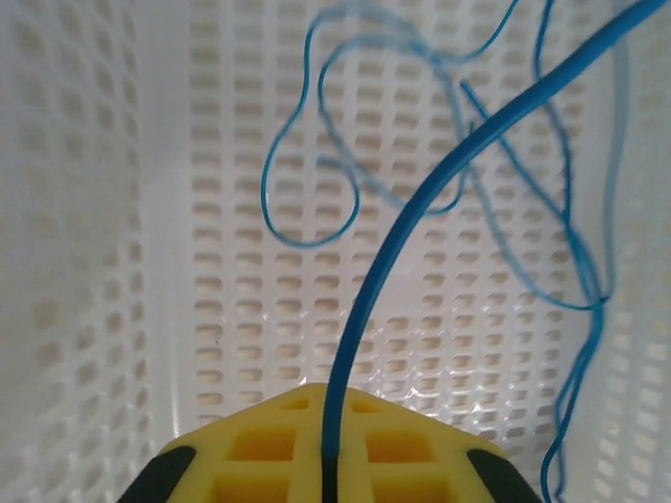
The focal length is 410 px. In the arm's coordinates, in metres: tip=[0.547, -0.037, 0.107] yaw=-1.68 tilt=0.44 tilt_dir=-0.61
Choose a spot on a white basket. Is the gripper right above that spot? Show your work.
White basket: pixel (95, 210)
Where the gripper would land: (289, 326)
Gap right in the image ≈ -0.060 m
Gap up in the image ≈ 0.045 m
Image right, in the arm's axes = (cos(yaw), sin(yaw)) = (cos(-1.68), sin(-1.68)) = (-0.109, -0.994)
Image up, in the arm's axes = (-sin(yaw), cos(yaw)) = (0.994, -0.109)
Move = gap right * image right + gap up * image up = -0.060 * (-0.109, -0.994) + 0.045 * (0.994, -0.109) = (0.051, 0.055) m
Target = tip + move = (0.547, -0.037) + (0.051, 0.055) = (0.598, 0.018) m
Length of the move = sqrt(0.051^2 + 0.055^2) = 0.075 m
Lined up (within 0.02 m)? 0.075 >= 0.02, so no
